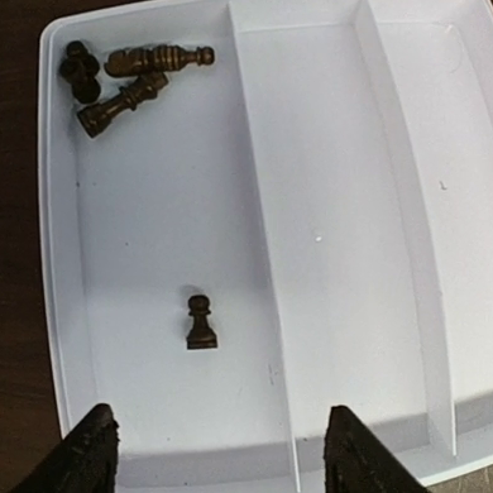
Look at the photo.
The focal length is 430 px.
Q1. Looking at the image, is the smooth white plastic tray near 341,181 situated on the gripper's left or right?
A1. right

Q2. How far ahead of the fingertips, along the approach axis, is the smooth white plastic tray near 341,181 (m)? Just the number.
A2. 0.150

